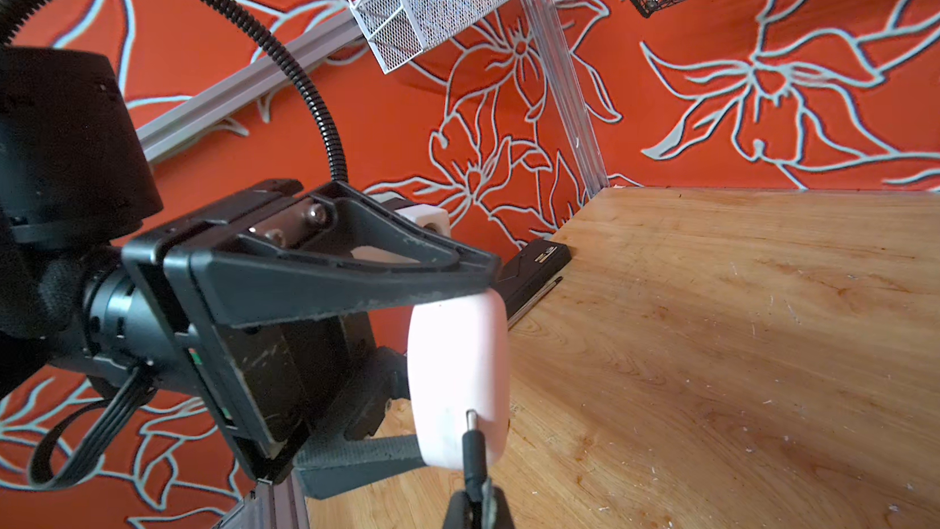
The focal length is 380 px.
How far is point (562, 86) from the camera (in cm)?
70.9
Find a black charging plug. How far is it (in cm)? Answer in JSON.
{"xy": [471, 447], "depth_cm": 10.2}
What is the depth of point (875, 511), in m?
0.249
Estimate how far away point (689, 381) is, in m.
0.379
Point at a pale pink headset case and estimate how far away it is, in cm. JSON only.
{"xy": [456, 362], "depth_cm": 11.0}
